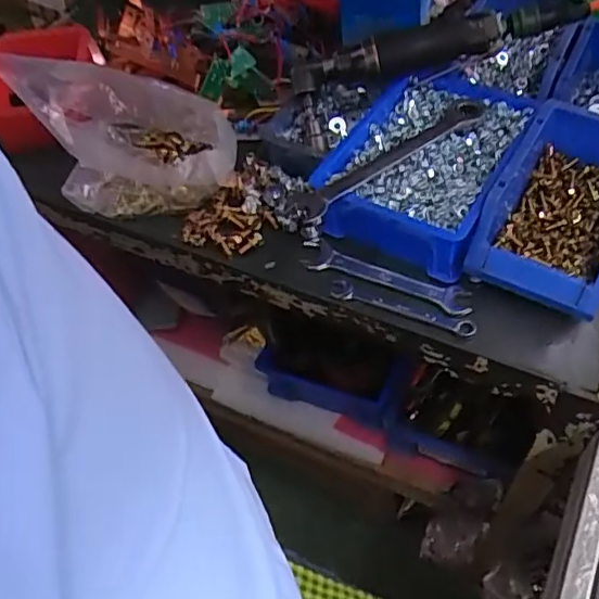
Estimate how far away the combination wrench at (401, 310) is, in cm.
50.5
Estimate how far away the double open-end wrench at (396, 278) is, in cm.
53.4
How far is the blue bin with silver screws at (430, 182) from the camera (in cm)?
57.3
